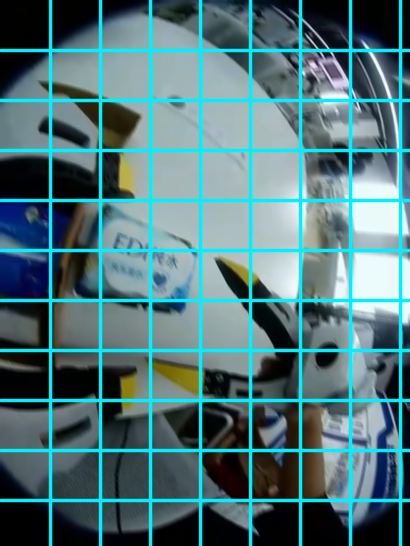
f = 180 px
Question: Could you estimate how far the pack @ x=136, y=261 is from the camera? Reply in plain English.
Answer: I'd estimate 17 cm.

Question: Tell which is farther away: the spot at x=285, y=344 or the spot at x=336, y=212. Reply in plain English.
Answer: Probably the spot at x=336, y=212.

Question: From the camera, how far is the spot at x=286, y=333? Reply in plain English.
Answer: Its depth is about 17 cm.

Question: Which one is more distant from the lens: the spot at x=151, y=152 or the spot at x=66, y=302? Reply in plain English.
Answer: The spot at x=151, y=152 is the farther one.

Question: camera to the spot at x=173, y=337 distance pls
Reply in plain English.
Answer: Close to 29 cm.

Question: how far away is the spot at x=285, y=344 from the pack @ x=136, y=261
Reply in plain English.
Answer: Close to 17 cm.

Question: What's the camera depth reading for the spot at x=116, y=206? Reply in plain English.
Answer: Close to 20 cm.

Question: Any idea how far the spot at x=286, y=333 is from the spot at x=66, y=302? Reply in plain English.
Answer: Just about 26 cm.

